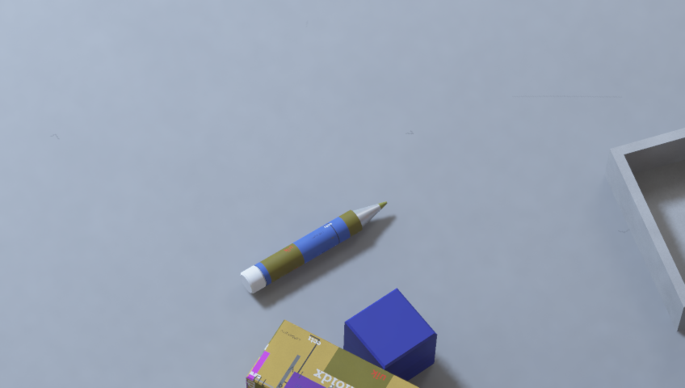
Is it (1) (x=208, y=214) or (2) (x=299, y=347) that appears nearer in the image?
(2) (x=299, y=347)

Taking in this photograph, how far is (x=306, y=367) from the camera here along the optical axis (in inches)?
57.42

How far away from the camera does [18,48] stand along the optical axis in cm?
162.4

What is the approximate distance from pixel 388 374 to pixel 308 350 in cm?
5.0

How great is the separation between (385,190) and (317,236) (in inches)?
2.48

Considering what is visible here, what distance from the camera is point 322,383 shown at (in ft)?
4.767

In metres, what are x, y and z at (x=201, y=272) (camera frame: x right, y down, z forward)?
(-0.088, 0.048, 1.538)

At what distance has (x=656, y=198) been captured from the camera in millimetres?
1568

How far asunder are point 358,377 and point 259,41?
280 mm

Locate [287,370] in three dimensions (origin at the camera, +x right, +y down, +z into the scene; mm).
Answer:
(-33, 104, 1457)

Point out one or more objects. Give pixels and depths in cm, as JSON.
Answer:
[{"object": "cube", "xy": [392, 336], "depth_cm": 147.1}]

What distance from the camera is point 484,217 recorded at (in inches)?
61.49

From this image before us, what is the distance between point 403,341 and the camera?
4.821ft

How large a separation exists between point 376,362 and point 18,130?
29.6cm

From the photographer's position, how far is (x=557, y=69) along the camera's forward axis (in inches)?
63.88

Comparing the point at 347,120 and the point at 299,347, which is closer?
the point at 299,347

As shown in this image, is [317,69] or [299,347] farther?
[317,69]

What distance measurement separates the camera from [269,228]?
1.555 m
